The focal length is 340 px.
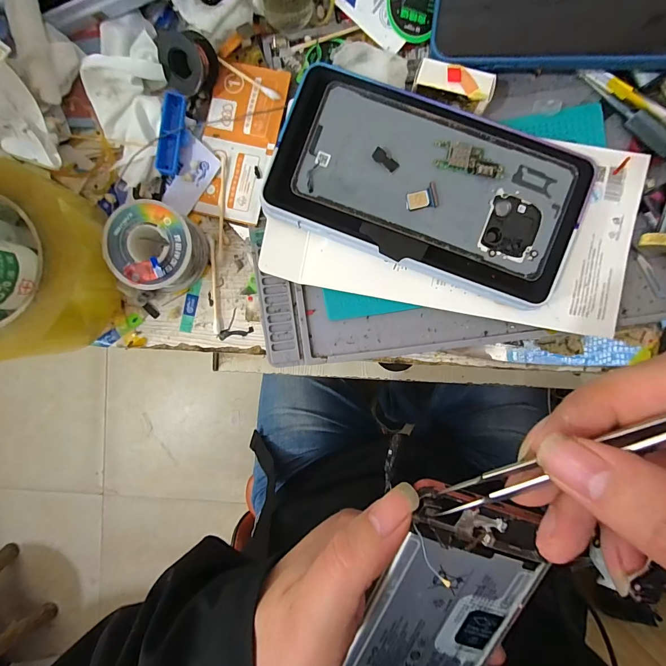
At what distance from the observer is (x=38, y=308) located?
0.675 feet

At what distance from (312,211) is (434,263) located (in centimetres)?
8.2

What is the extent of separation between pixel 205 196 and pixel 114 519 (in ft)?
3.79

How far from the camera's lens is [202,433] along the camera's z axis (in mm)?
1001

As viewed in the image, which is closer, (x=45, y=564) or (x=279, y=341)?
(x=279, y=341)

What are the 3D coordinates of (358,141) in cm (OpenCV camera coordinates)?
(1.6, -11.8, 21.1)

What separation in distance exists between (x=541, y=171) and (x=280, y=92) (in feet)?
0.57

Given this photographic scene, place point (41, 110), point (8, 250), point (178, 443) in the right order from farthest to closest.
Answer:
point (178, 443)
point (41, 110)
point (8, 250)

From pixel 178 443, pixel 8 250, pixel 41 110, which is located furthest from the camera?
pixel 178 443

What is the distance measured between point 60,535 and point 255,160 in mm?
1315

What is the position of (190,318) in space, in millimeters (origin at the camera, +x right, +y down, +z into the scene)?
(-102, -11, 244)

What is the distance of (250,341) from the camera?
0.799ft

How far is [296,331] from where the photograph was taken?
238 millimetres

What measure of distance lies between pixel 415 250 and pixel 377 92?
10.1 centimetres

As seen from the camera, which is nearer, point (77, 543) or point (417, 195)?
point (417, 195)

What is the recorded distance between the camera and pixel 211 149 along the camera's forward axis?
235mm

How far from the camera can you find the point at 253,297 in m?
0.24

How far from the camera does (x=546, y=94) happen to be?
0.23 meters

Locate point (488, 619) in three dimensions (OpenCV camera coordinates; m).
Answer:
(0.075, 0.139, 0.166)

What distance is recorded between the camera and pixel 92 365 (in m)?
1.07

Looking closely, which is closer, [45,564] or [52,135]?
[52,135]

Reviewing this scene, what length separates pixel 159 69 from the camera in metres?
0.21

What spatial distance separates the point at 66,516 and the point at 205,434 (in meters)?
0.48
